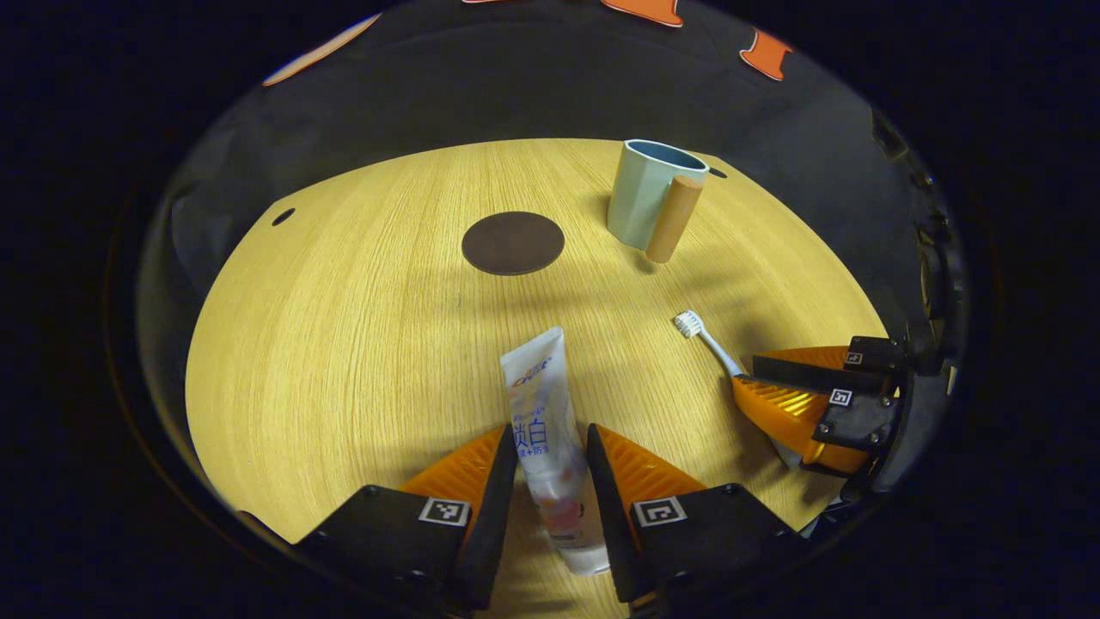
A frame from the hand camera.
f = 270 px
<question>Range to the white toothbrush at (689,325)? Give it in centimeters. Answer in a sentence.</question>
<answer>Looking through the camera, the white toothbrush at (689,325) is about 17.1 cm away.</answer>
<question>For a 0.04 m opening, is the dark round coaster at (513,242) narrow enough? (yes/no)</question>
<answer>no</answer>
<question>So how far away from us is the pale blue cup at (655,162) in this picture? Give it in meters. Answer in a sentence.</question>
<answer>The camera is separated from the pale blue cup at (655,162) by 0.148 m.</answer>
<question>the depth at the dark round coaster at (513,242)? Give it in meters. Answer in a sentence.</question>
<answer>The dark round coaster at (513,242) appears at a camera distance of 0.213 m.</answer>
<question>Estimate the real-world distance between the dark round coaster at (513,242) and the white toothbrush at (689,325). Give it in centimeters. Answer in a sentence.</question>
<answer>The dark round coaster at (513,242) and the white toothbrush at (689,325) are 15.2 cm apart.</answer>
